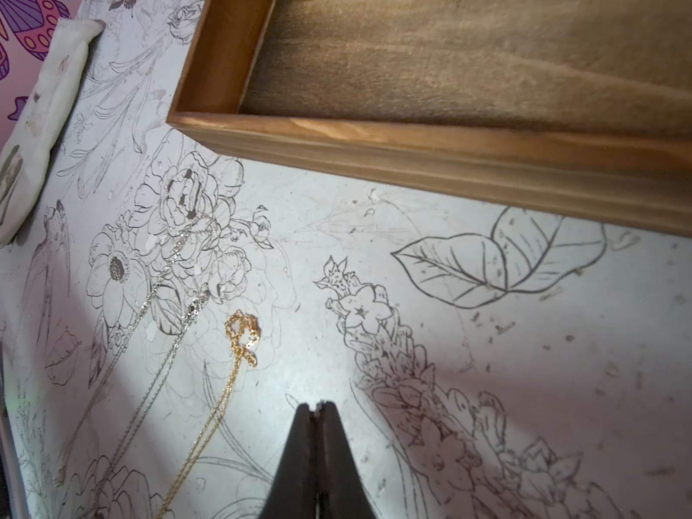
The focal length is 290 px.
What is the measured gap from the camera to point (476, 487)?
3.97 inches

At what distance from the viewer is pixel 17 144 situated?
1.045 ft

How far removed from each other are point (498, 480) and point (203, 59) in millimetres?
211

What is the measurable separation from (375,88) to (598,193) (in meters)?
0.09

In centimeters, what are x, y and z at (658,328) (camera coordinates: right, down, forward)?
(8.6, 1.8, 9.1)

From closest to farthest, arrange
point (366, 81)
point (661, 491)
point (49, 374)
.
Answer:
point (661, 491) < point (366, 81) < point (49, 374)

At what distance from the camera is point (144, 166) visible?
0.689 ft

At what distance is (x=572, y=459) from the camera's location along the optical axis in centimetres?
9.4

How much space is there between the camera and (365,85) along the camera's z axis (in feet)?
0.45

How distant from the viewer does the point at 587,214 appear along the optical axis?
0.314 ft

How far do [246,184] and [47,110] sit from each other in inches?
12.29

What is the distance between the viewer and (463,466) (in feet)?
0.34

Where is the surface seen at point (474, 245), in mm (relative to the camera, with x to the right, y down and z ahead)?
(46, -5, 113)

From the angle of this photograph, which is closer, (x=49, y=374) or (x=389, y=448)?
(x=389, y=448)

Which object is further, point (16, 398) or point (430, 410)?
point (16, 398)

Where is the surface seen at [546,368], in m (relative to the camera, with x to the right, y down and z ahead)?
(0.062, 0.032, 0.099)

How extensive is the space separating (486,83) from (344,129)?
6.1 centimetres

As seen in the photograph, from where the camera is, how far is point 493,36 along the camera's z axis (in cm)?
11.8

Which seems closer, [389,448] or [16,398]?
[389,448]

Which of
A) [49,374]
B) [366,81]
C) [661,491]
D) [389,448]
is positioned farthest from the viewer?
[49,374]

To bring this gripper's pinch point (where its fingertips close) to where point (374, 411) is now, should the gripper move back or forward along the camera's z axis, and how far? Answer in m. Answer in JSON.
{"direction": "forward", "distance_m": 0.021}

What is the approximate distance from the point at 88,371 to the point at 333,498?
23.6 centimetres

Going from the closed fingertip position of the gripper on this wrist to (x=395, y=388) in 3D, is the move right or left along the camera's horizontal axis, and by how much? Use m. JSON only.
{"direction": "right", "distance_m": 0.028}

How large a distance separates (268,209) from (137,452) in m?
0.16

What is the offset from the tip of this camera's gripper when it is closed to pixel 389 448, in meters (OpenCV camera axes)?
(0.025, 0.017, 0.017)

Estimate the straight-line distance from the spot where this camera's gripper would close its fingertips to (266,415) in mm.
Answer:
52

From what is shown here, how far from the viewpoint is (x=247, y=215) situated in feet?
0.52
